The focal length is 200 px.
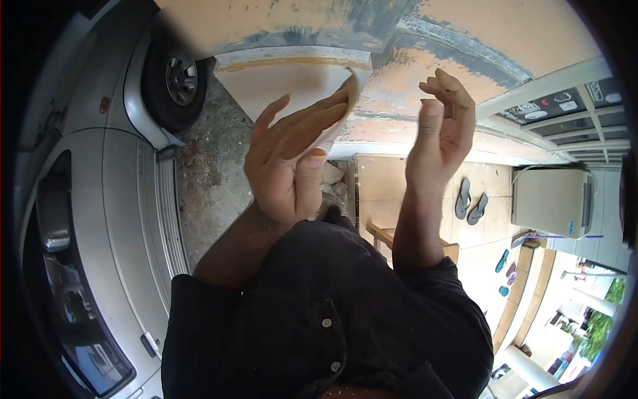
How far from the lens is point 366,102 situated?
0.410 meters

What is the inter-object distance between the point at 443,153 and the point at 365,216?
105.3cm

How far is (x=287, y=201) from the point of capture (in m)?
0.172

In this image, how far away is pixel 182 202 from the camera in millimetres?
1310

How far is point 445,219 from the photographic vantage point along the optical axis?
1.258 m

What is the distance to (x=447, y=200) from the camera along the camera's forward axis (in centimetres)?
123.9

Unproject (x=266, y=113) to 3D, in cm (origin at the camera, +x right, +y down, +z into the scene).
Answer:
(-5.8, -8.4, 18.1)

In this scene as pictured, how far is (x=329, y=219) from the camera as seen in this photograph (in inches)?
55.22

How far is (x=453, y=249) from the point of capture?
0.732 metres

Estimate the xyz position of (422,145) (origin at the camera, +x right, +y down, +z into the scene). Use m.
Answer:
(0.092, -0.052, 0.175)

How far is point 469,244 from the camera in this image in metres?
1.285

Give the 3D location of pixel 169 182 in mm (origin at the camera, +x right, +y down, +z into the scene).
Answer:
(-967, -109, 986)

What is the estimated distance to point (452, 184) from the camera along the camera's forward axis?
4.132 ft
